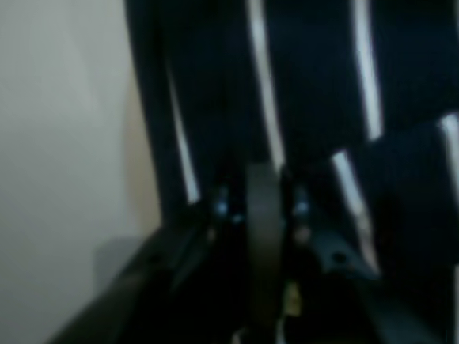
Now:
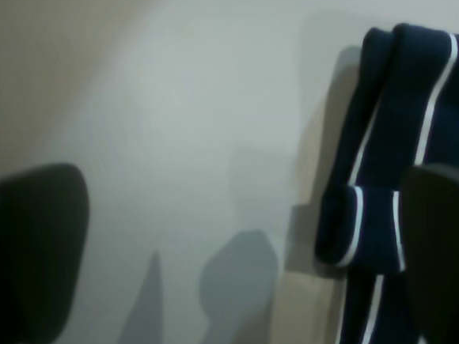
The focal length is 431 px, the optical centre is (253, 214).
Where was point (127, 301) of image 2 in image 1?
out of view
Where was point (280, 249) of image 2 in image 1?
hidden
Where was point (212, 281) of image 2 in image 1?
out of view
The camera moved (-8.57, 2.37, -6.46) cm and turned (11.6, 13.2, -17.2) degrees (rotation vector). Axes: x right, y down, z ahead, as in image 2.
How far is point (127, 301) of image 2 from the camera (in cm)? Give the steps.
Match in image 1: out of view, so can't triangulate
Depth by eye ≈ 18.0 cm
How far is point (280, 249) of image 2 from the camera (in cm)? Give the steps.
Match in image 1: hidden, so can't triangulate
Depth by eye ≈ 18.2 cm
